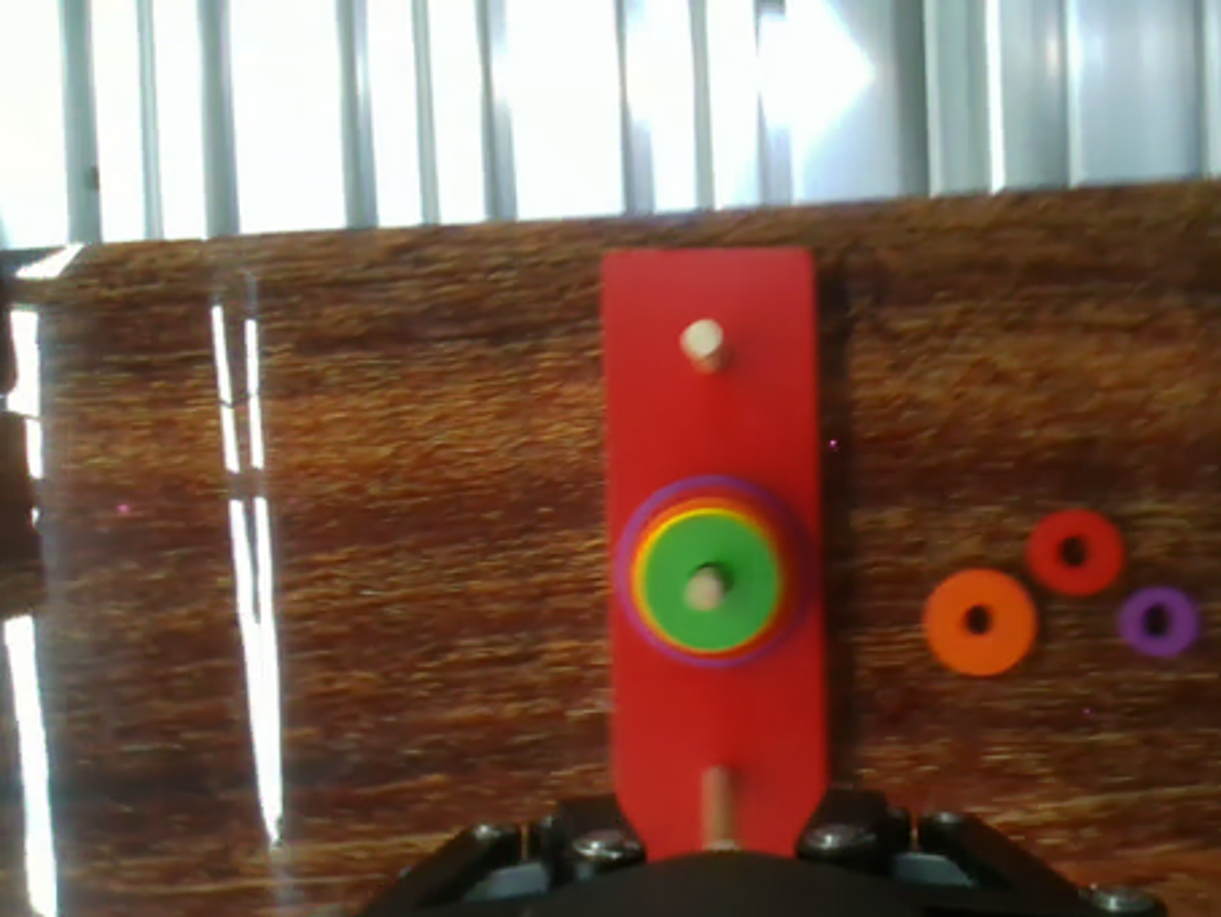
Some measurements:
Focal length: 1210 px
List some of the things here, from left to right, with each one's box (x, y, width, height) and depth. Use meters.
1. red wooden peg board: [602, 250, 226, 608], 0.342 m
2. green ring: [637, 514, 146, 139], 0.305 m
3. orange ring: [922, 570, 116, 108], 0.344 m
4. red ring: [1027, 508, 97, 89], 0.342 m
5. purple ring: [1119, 586, 80, 73], 0.344 m

